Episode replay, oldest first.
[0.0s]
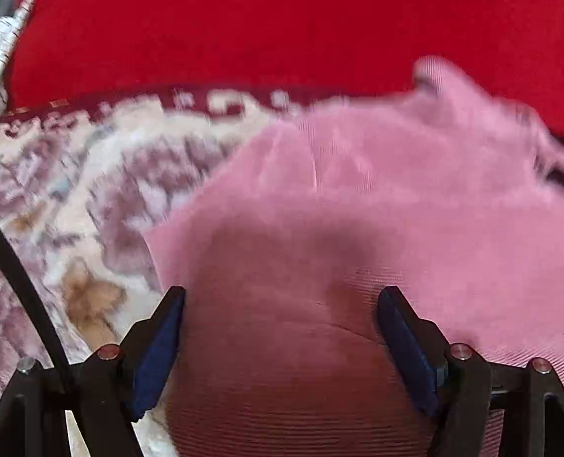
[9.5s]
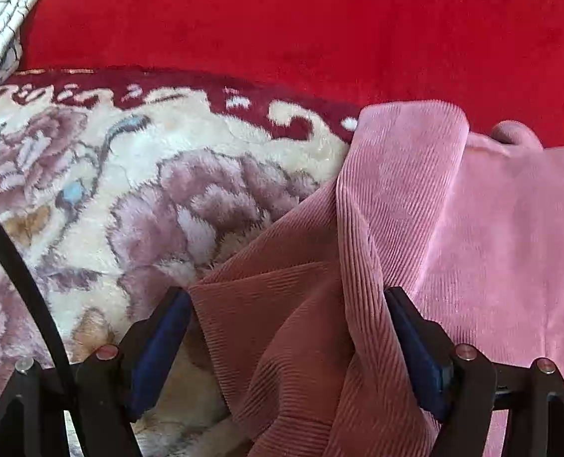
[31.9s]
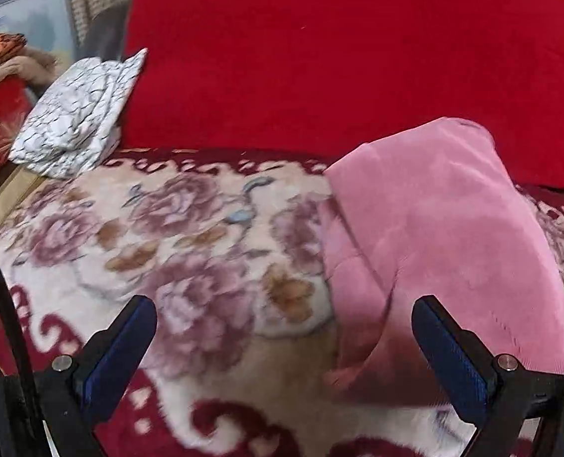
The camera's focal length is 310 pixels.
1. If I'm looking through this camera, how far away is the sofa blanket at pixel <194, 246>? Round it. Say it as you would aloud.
thirty-three centimetres
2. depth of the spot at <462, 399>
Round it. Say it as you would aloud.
seven centimetres
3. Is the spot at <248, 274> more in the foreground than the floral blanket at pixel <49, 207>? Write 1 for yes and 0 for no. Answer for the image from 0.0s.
1
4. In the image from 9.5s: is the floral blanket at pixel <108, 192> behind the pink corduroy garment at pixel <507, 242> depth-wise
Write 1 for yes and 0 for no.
1
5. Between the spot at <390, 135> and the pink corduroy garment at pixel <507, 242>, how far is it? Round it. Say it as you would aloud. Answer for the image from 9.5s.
nine centimetres
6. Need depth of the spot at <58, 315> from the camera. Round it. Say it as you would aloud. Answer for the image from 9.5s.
twelve centimetres
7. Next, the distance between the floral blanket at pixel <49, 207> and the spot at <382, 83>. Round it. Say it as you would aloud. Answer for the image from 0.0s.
thirty-six centimetres
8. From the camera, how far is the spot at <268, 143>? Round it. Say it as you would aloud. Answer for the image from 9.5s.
twenty-one centimetres
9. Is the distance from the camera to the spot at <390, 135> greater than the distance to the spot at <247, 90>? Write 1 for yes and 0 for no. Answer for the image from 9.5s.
0
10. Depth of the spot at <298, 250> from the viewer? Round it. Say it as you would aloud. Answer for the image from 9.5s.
fifteen centimetres
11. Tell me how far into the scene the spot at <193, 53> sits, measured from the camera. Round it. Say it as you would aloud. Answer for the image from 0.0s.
thirty-three centimetres
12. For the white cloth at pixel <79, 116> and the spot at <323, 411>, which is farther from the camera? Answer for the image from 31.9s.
the white cloth at pixel <79, 116>
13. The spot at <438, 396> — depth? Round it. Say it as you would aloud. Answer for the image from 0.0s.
six centimetres
